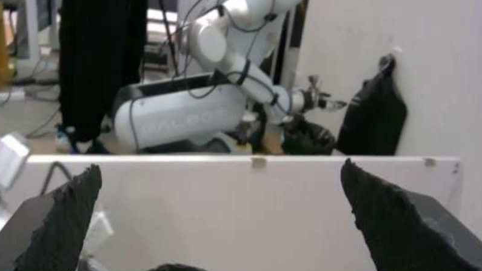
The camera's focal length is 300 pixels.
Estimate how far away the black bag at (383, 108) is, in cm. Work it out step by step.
True size ≈ 26.5 cm
Endpoints: (352, 99), (406, 116)
Apparent size = √((406 − 352)² + (116 − 99)²) = 57 px
Depth = focal length × true size / apparent size = 300 × 26.5 / 57 = 139.5 cm
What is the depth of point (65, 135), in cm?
170.0
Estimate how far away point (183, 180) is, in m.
0.794
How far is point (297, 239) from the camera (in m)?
0.979
